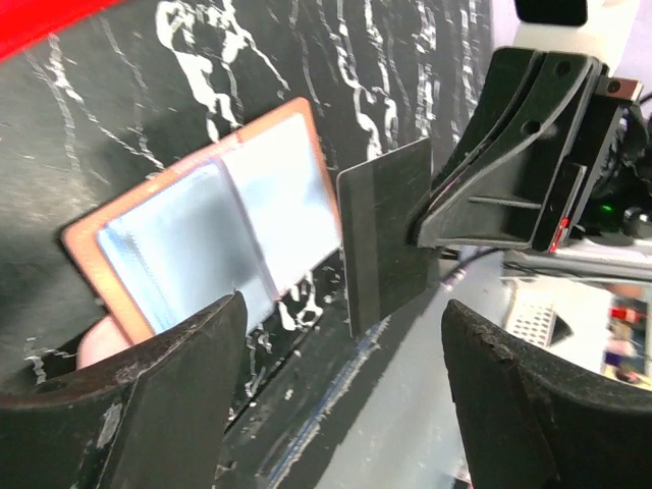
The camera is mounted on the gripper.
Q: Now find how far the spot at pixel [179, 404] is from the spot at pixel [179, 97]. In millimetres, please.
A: 163
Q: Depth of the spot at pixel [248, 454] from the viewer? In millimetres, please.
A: 282
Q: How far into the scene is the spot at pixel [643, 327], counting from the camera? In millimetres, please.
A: 2946
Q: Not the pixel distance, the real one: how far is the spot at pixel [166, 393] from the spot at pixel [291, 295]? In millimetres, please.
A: 213
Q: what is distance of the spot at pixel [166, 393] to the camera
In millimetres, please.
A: 87
